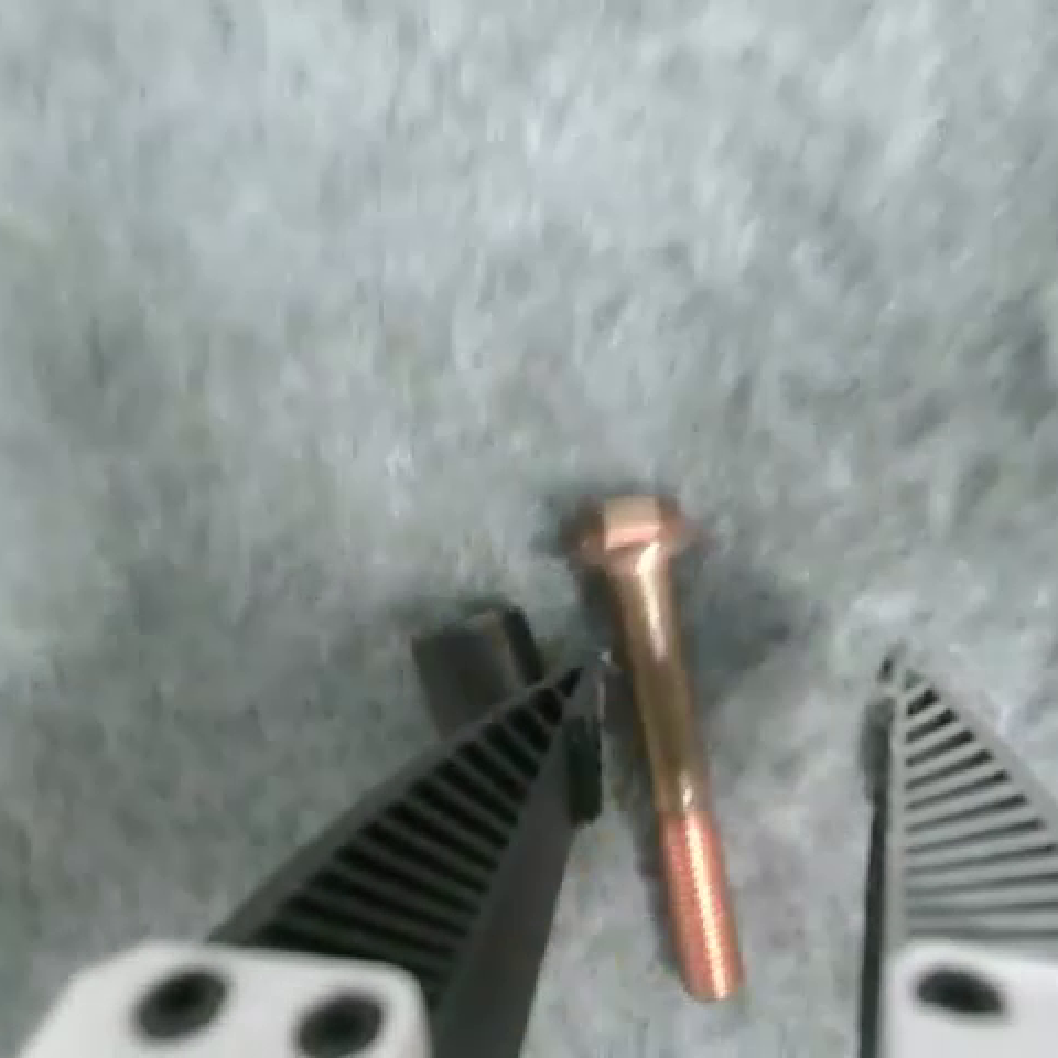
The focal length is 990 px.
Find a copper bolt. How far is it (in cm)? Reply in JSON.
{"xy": [655, 728], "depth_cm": 14.2}
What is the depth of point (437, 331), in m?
0.16
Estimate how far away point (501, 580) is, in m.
0.15
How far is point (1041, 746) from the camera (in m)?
0.14
